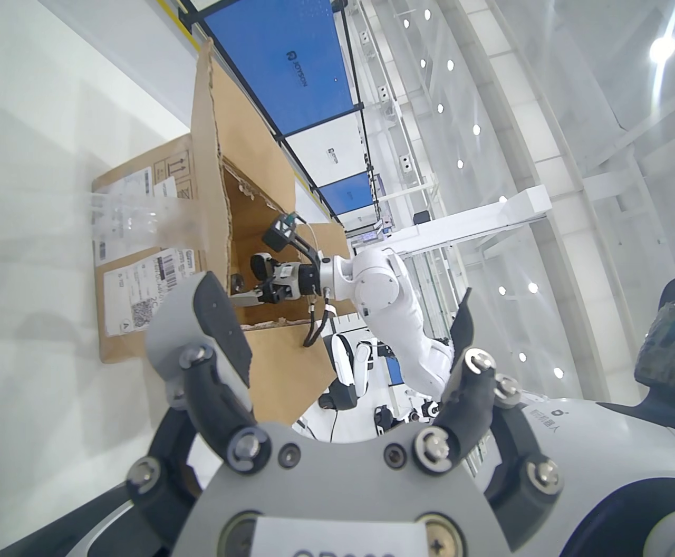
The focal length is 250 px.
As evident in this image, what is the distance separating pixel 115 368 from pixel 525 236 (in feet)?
19.780

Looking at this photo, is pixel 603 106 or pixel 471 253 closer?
pixel 603 106

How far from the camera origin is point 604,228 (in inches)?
146.08

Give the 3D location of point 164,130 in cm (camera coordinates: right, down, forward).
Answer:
(-33.0, -27.2, 44.2)

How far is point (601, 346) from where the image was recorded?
382.4 cm

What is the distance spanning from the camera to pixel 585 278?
3914 mm

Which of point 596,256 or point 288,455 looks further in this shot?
point 596,256

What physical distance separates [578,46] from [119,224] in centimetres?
561.6

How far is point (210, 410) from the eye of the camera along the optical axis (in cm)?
6.7

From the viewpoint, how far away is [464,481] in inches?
2.17

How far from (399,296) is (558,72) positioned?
5.599 m

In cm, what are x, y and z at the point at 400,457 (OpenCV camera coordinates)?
(1.4, 4.5, 6.1)

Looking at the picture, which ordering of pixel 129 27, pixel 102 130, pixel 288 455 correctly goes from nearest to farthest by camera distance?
pixel 288 455
pixel 102 130
pixel 129 27

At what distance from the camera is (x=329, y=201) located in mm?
4478

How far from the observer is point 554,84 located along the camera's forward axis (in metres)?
3.719

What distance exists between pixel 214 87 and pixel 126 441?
44.2 centimetres

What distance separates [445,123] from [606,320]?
506.1 cm

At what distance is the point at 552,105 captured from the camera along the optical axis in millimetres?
3910

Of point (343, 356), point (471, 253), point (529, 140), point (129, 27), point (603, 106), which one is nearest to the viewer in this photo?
point (129, 27)

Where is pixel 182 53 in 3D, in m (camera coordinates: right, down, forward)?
(-1.074, -1.494, 1.557)

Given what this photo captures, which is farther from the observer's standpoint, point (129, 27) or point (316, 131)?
point (316, 131)

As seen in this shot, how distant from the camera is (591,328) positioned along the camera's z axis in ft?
12.690

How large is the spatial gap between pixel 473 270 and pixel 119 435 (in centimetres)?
708.6
